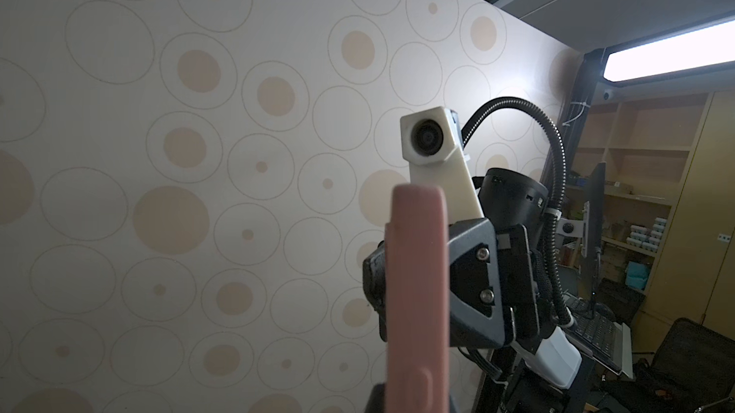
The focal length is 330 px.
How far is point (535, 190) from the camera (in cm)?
27.6
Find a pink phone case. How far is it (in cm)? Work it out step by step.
Position in the image: (417, 228)
Edge pixels: (387, 345), (447, 346)
Size in pixels = √((447 - 387)² + (346 - 345)²) = 60 px
Physical size ≈ 1.0 cm
Distance = focal length · physical size / size in pixels = 330 · 1.0 / 60 = 5.5 cm
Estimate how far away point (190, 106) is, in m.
0.514
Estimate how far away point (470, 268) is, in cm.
18.6
